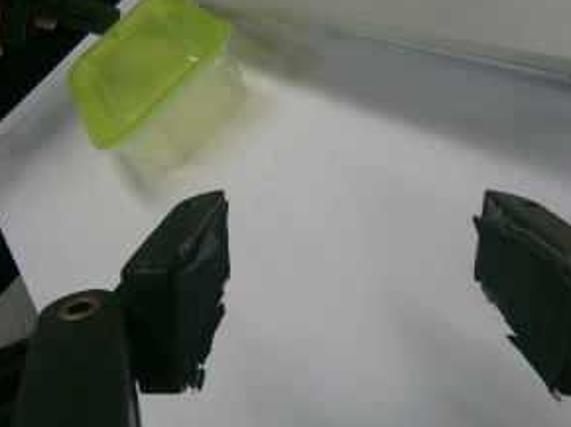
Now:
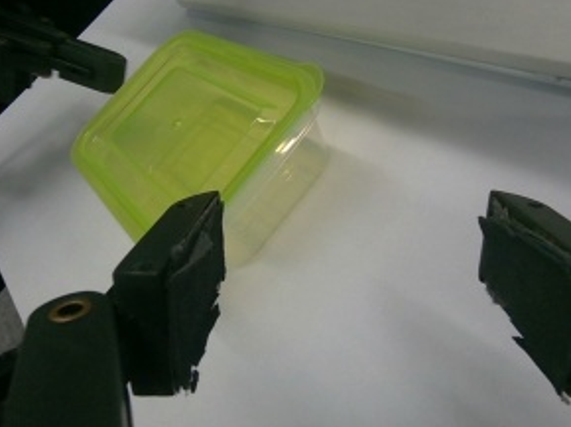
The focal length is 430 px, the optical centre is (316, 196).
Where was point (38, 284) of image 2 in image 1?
[49, 269]
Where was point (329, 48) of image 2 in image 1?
[339, 44]
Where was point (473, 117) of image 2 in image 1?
[481, 114]
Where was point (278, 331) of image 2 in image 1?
[279, 325]
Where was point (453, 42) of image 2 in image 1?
[463, 38]
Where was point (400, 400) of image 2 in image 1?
[399, 397]
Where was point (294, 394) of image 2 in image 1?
[293, 388]
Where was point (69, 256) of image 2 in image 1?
[77, 246]
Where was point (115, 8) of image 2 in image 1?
[129, 3]
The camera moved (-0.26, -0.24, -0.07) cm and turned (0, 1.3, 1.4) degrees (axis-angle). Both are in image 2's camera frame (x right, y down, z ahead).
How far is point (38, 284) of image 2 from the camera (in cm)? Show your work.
In image 1: (49, 269)
Lens distortion: small
Without the rotation = (49, 269) rotated by (0, -1.3, -1.4) degrees = (37, 277)
Shift in y = 277 - 284 = -7 px, too small to triangulate
Depth by eye: about 29.3 cm
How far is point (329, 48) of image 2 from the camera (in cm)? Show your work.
In image 1: (339, 44)
Lens distortion: small
Without the rotation = (339, 44) rotated by (0, -1.3, -1.4) degrees = (326, 44)
Shift in y = 44 - 48 = -4 px, too small to triangulate
Depth by eye: about 28.1 cm
